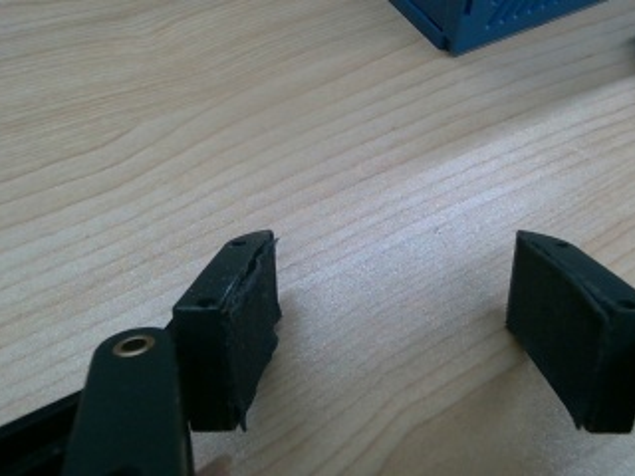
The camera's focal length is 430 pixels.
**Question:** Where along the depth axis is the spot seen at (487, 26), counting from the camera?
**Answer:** 14.8 centimeters

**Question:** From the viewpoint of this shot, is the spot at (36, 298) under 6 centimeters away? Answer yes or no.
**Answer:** No

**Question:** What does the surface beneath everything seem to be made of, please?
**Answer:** It seems to be made of wood or a wood-effect laminate, with a pale grain.

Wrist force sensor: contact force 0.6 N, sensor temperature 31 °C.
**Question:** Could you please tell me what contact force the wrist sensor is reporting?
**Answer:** The wrist sensor is reporting a contact force of 0.6 N.

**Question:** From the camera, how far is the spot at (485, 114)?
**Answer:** 13.8 centimeters

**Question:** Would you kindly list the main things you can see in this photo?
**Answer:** Two black gripper fingers, part of a blue slotted object, a pale tabletop

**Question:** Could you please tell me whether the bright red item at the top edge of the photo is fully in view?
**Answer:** The item at the top edge is actually blue rather than red, and only part of it is in view.

